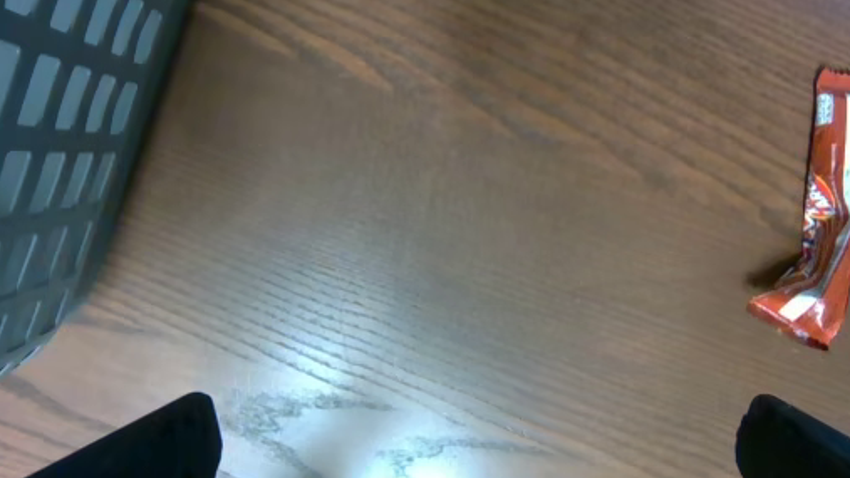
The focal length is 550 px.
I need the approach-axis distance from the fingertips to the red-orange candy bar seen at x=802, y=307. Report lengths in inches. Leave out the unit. 7.7
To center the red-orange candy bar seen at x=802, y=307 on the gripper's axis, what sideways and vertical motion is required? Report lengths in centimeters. right 19.2, down 10.7
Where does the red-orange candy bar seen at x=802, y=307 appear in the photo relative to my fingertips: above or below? above
